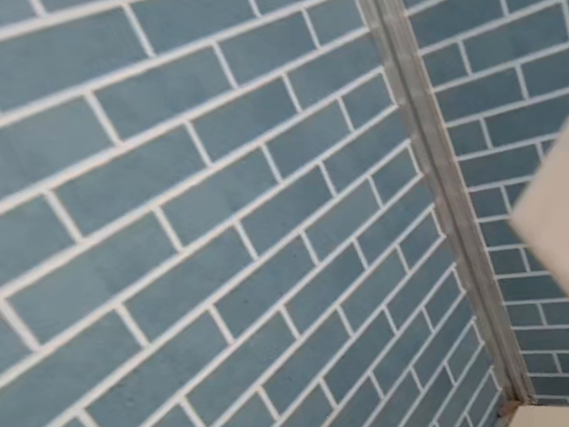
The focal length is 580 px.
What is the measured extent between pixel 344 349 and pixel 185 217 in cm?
20.6

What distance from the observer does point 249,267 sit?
0.554 meters

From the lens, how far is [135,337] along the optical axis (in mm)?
478

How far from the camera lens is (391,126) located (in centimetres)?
71.0

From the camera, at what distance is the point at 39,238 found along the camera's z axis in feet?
1.480

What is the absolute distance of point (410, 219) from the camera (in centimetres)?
71.2

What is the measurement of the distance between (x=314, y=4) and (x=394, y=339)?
1.117 feet

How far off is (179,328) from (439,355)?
13.98 inches

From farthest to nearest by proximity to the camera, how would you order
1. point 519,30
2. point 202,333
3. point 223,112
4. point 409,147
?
point 409,147
point 519,30
point 223,112
point 202,333

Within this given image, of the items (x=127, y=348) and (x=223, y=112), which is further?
(x=223, y=112)

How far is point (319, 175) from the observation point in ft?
2.049

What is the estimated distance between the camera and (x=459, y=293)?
757 mm

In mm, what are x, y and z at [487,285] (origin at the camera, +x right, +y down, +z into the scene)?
(279, 91, 778)

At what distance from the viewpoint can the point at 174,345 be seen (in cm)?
49.6

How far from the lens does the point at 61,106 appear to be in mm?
477

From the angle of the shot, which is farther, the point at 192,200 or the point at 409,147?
the point at 409,147

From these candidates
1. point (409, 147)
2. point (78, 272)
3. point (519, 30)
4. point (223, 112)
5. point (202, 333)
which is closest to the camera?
point (78, 272)

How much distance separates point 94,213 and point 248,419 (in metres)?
0.198

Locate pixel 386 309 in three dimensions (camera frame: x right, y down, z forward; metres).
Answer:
(0.115, 0.102, 0.662)

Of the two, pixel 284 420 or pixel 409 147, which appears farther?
pixel 409 147

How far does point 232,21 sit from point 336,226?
0.196 m

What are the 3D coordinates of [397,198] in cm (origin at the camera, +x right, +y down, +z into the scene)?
(13.4, -1.7, 69.9)

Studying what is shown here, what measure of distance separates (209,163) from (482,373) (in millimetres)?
473
